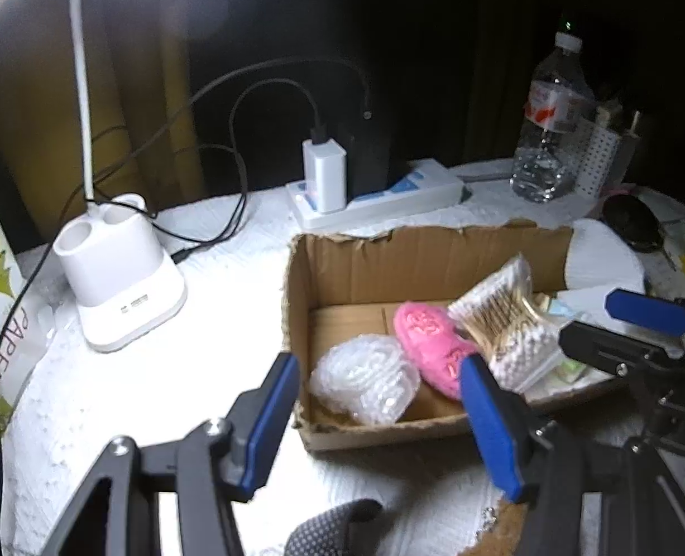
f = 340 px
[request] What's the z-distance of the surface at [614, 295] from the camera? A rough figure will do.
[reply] 0.15 metres
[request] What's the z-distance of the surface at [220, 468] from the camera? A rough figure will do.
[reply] 0.07 metres
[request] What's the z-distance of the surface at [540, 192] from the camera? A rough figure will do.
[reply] 0.38 metres
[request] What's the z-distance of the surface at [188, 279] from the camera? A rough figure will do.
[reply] 0.28 metres
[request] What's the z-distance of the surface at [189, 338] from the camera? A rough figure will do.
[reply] 0.24 metres
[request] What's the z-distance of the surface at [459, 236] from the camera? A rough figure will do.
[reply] 0.23 metres
